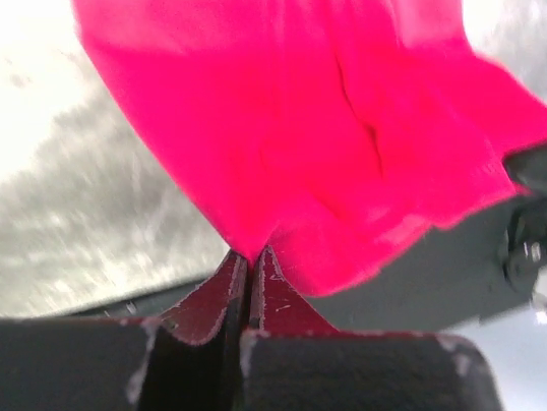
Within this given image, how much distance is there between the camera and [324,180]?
0.623ft

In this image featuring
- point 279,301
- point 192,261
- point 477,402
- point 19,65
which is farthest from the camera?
point 192,261

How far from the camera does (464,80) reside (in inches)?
7.92

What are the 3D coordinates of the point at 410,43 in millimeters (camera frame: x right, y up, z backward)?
(77, 91, -222)

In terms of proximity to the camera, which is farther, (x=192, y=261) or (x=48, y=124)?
(x=192, y=261)

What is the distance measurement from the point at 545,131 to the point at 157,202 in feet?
0.636

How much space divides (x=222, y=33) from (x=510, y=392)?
0.493m

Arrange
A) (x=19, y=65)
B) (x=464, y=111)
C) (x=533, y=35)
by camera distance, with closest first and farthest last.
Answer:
1. (x=19, y=65)
2. (x=464, y=111)
3. (x=533, y=35)

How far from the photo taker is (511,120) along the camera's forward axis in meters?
0.193

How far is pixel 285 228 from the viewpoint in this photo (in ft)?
0.549

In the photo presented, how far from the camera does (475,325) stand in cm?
36.7

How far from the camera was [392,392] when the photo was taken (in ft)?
0.100

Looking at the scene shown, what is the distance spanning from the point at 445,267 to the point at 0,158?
30.6 centimetres

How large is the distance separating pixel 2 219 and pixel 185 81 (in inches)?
4.25

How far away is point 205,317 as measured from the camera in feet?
0.263

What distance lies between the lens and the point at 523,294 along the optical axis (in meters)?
0.379

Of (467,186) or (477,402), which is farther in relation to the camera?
(467,186)

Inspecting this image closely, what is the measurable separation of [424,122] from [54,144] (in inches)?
6.90

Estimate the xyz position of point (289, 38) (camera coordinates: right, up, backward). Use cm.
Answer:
(0.8, 8.4, -19.8)

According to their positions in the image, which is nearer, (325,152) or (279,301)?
(279,301)

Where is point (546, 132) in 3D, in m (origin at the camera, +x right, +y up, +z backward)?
(0.127, 0.034, -0.184)

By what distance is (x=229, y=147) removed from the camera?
0.616ft

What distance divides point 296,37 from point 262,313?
15.9 cm
